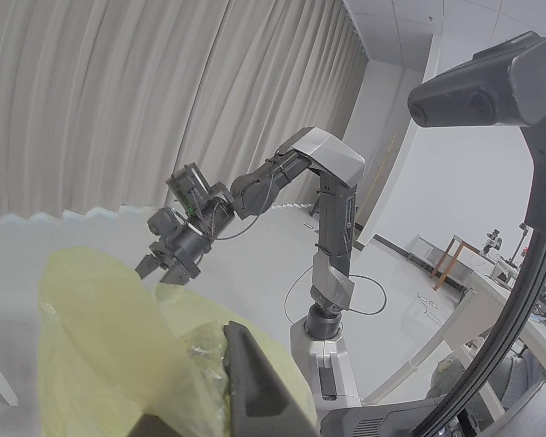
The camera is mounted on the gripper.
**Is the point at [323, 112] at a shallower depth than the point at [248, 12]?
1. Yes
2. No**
2

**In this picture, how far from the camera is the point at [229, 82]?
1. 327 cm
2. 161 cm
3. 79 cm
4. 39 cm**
2

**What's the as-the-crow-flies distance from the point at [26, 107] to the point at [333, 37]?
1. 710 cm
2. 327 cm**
2

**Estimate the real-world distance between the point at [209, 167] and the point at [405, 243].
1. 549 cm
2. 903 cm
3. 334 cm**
3

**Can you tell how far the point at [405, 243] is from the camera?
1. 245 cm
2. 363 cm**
2

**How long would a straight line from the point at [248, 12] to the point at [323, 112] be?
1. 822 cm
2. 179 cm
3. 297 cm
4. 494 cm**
2

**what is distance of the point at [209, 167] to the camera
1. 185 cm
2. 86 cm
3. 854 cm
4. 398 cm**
1

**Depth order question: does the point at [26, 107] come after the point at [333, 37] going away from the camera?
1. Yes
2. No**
2

